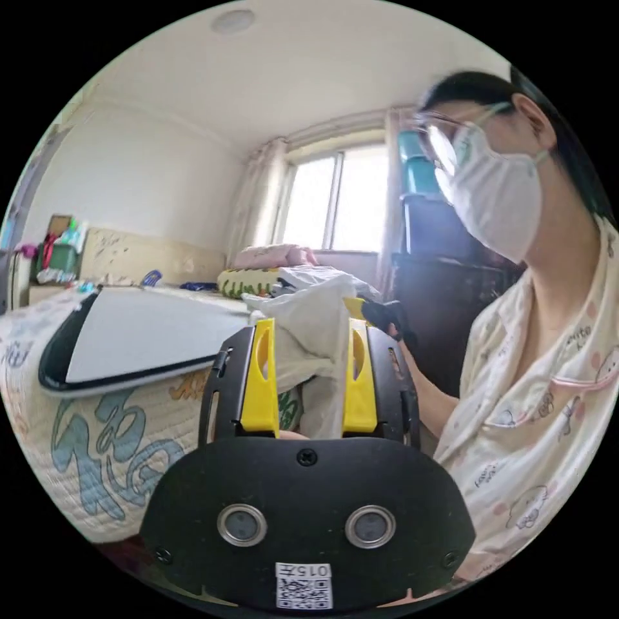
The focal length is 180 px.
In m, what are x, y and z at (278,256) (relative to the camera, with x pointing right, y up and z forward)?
(-0.413, 0.712, 2.082)

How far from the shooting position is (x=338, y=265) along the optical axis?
2.536m

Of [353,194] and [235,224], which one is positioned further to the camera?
[235,224]

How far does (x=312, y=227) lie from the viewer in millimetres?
3155

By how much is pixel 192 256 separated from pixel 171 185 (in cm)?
160.4

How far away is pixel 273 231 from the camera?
138.47 inches

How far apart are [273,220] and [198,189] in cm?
182.5

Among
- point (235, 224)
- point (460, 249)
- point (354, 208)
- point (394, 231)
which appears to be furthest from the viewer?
point (235, 224)

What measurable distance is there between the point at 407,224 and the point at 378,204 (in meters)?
1.506

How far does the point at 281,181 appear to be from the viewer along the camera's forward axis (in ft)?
10.806

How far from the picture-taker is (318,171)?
304.3 centimetres

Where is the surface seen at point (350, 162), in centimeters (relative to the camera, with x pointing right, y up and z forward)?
(71.7, 288.4, 265.2)

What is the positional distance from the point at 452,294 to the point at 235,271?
256.0 centimetres

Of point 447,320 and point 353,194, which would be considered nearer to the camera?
point 447,320

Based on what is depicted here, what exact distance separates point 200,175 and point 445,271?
181.74 inches

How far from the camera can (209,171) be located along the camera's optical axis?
111.47 inches

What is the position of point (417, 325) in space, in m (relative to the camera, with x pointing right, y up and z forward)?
(0.824, -0.081, 1.279)

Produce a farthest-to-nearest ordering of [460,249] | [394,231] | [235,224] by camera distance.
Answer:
1. [235,224]
2. [394,231]
3. [460,249]

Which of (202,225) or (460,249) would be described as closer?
(460,249)

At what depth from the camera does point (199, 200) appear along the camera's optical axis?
2.939 metres

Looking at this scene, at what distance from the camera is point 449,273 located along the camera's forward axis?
3.706 ft

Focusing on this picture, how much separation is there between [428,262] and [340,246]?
184.3cm

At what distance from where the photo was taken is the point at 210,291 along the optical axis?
3.048 m
